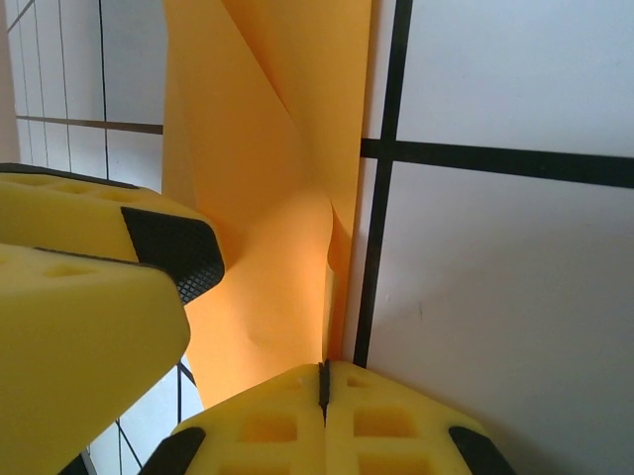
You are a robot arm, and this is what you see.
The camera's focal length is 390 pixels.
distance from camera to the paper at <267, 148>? Approx. 10.2cm.
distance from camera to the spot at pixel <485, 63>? Approx. 6.3cm.
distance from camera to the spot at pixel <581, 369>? Approx. 5.7cm.
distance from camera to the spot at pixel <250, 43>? Approx. 10.3cm.
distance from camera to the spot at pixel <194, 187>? Approx. 13.1cm.
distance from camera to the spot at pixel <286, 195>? Approx. 10.0cm.
